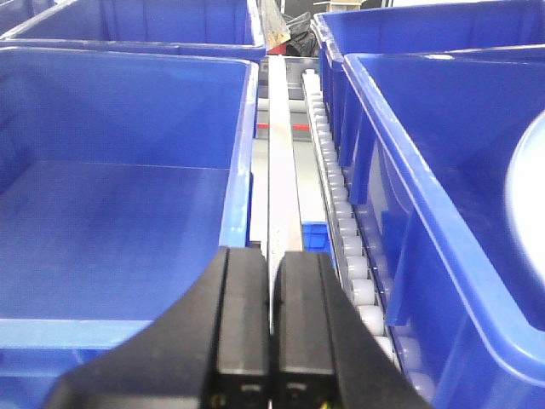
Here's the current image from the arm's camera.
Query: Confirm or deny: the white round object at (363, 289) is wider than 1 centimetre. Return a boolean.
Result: True
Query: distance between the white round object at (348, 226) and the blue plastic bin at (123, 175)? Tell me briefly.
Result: Somewhere around 30.4 centimetres.
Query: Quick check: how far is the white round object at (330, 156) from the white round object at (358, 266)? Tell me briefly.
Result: About 24.1 centimetres apart.
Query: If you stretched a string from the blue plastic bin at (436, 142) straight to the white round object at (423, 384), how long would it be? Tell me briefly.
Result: Close to 38.3 centimetres.
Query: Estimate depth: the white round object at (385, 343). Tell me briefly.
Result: Approximately 37.9 centimetres.
